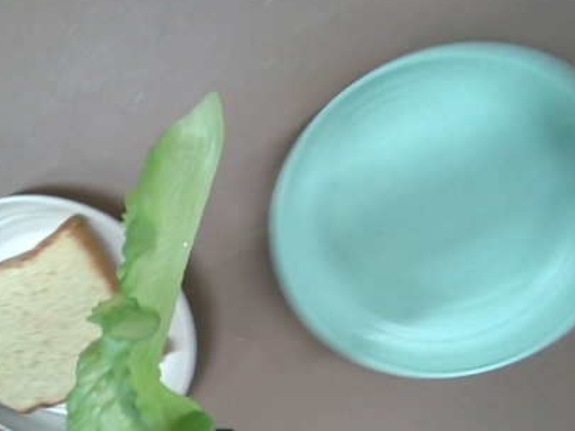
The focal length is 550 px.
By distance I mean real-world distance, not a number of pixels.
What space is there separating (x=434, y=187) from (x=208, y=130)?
0.209 metres

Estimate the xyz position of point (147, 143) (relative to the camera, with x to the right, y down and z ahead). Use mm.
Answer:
(-88, -45, 343)

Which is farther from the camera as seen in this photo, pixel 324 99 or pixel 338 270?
pixel 338 270

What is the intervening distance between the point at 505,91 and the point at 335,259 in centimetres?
13.4

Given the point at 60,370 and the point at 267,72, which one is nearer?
the point at 267,72

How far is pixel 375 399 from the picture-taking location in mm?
388

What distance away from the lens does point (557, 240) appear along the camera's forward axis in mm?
339

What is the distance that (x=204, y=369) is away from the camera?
1.276 feet

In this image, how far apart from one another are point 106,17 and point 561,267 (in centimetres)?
30.9

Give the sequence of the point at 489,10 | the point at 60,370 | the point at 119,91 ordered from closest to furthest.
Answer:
the point at 489,10 → the point at 119,91 → the point at 60,370

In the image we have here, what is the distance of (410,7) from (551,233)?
15.6cm

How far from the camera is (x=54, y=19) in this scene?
32.5cm

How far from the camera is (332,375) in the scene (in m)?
0.384

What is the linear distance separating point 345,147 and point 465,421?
0.218 meters

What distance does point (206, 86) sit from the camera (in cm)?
33.2

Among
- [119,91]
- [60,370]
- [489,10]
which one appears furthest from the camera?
[60,370]

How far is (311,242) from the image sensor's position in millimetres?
342

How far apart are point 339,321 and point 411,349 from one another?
5.1 cm

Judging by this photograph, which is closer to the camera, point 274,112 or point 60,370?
point 274,112

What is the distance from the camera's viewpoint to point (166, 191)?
15.7 cm

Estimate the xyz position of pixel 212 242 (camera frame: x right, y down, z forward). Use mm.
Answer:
(-50, 18, 359)

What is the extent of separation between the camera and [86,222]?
344 mm

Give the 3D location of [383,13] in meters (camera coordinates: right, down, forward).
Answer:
(0.052, -0.110, 0.316)
